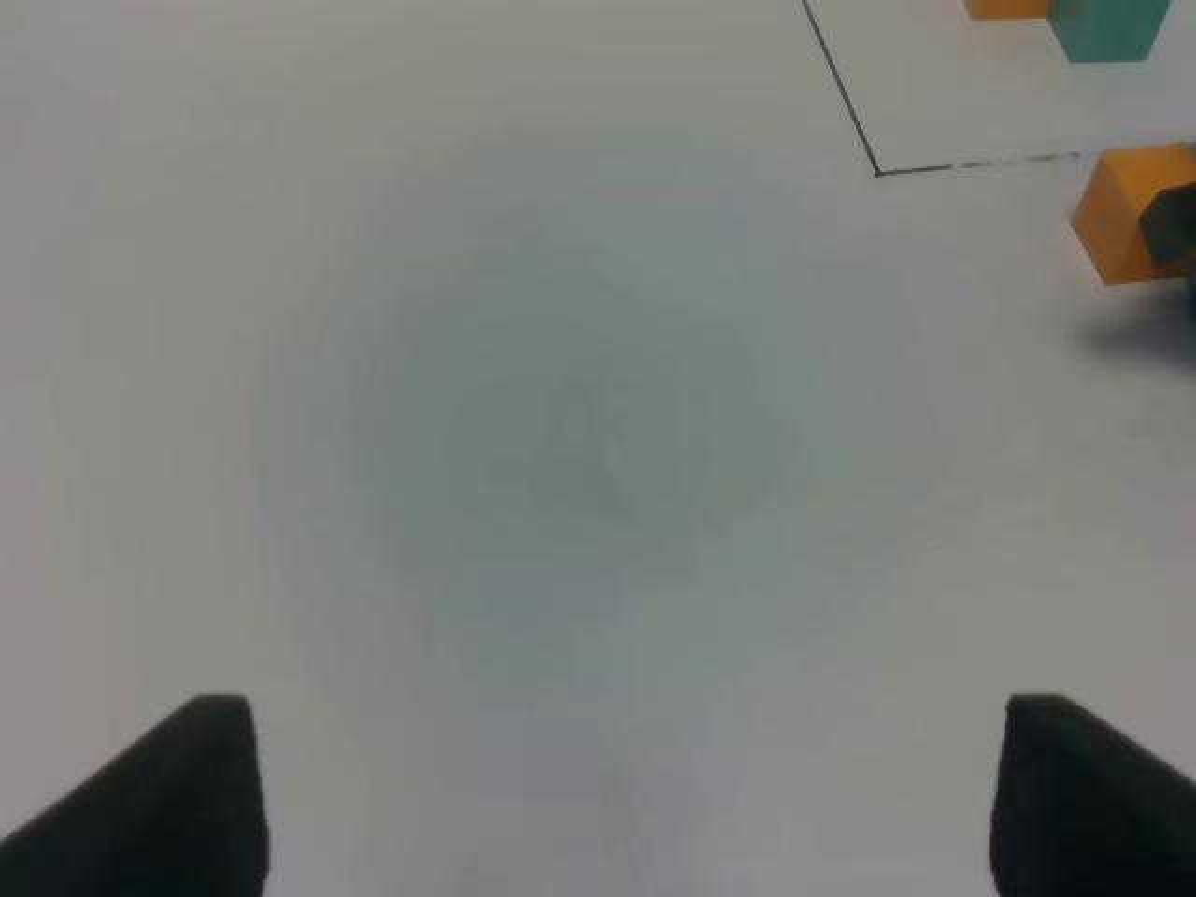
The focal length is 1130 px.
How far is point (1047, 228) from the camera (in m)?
0.506
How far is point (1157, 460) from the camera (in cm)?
43.2
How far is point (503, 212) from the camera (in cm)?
51.1
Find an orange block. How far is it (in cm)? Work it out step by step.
Pixel: (1127, 182)
Opposite edges: (1135, 150), (1135, 281)
Size in the image = 281 - 150 = 131 px
Physical size ≈ 5.4 cm
Depth = focal length * physical size / size in the image = 1130 * 5.4 / 131 = 46.6 cm
